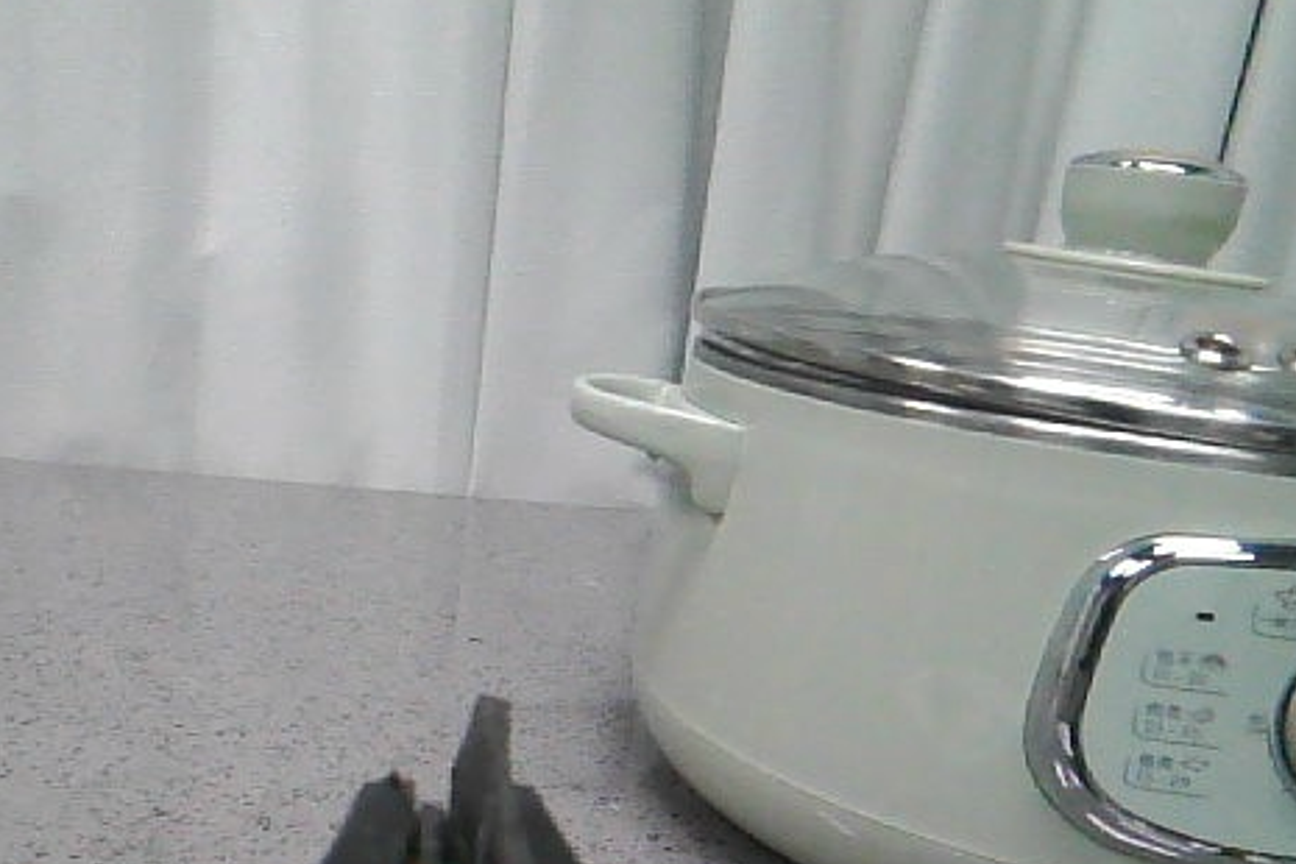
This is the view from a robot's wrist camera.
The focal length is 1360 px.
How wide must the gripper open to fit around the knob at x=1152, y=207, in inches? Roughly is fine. 1 inch or so.
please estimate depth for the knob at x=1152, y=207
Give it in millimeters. Around 367 millimeters.
